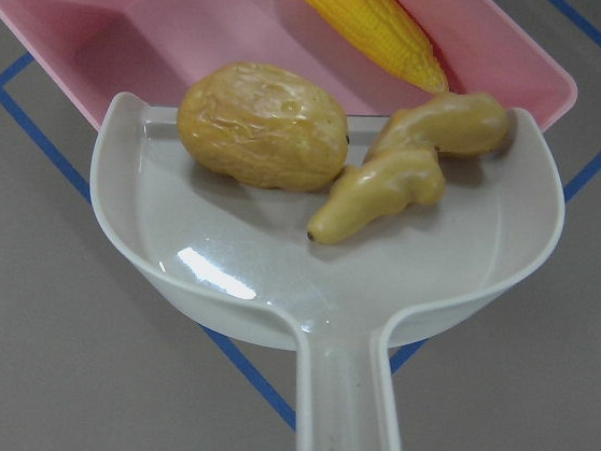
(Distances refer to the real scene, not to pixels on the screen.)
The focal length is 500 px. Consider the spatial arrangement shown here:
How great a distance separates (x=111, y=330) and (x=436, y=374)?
256 mm

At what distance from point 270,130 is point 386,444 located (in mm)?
140

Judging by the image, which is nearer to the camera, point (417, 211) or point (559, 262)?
point (417, 211)

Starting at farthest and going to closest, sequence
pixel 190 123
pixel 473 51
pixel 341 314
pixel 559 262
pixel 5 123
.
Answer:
1. pixel 5 123
2. pixel 559 262
3. pixel 473 51
4. pixel 190 123
5. pixel 341 314

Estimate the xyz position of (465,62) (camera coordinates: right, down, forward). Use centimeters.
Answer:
(12.6, -12.4, 38.2)

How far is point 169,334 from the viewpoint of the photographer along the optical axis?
0.395m

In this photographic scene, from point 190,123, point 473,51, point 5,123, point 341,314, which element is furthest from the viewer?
point 5,123

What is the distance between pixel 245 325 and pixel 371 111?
284mm

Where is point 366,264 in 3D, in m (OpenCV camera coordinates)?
(0.029, 0.017, 0.217)

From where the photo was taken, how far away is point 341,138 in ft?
0.756

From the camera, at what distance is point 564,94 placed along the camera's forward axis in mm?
311

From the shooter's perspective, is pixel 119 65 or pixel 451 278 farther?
pixel 119 65

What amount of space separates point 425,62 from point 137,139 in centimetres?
23.8

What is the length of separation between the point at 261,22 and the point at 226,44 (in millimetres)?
35

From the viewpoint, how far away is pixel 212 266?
215mm

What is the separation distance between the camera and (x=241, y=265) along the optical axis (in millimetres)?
216

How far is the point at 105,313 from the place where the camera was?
399 millimetres

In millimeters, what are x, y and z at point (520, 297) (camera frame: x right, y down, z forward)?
(172, 56, 385)

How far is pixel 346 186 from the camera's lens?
21.9 cm

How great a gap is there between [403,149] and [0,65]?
37.9cm

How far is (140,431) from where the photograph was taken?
0.385m

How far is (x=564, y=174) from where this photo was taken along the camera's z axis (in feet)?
1.303
